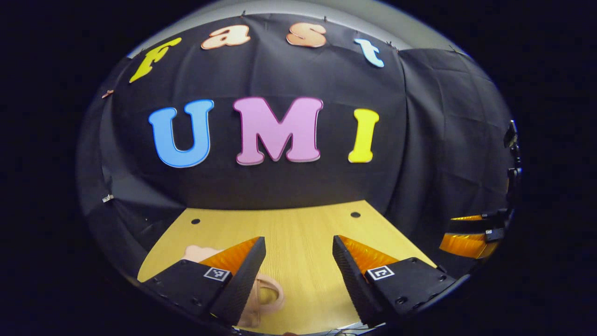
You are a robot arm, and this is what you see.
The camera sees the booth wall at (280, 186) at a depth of 0.652 m.
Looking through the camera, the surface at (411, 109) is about 0.491 m away.
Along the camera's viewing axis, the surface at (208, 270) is 0.057 m out.
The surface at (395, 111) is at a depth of 0.571 m.
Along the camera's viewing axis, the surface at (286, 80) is 0.447 m out.
